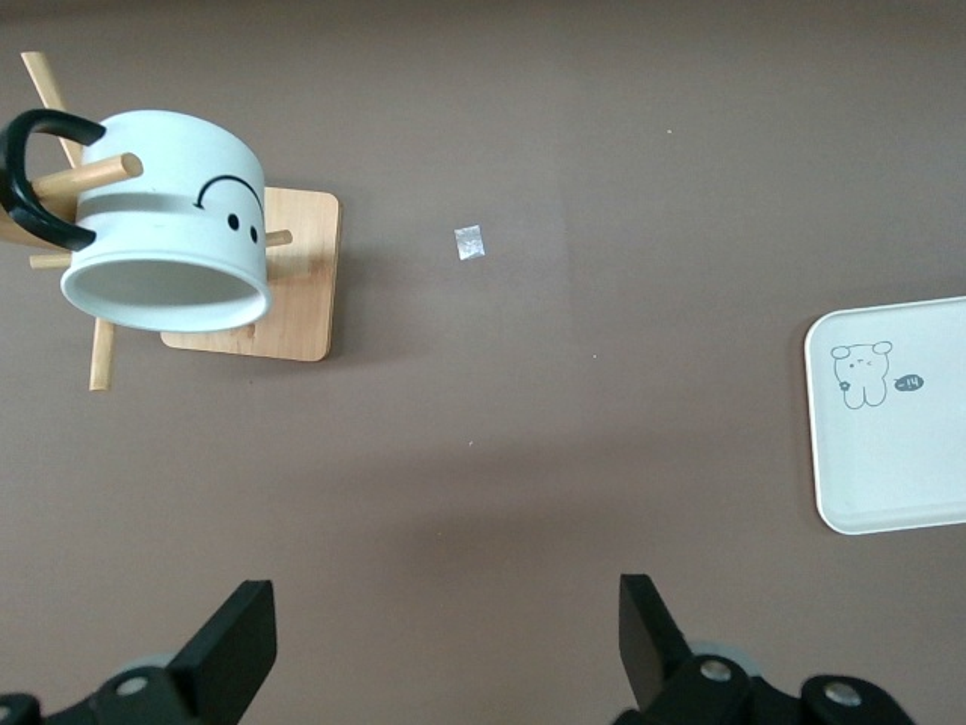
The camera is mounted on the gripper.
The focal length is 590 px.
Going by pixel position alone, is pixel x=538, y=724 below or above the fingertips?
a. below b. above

a. below

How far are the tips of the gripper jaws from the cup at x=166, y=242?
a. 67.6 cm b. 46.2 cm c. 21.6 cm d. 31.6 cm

c. 21.6 cm

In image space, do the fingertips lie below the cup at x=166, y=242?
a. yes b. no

a. yes

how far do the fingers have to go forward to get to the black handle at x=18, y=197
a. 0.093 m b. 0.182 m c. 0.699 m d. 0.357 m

a. 0.093 m

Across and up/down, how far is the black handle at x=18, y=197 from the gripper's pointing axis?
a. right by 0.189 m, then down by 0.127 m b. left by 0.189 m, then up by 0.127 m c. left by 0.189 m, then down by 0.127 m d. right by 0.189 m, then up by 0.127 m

b. left by 0.189 m, then up by 0.127 m

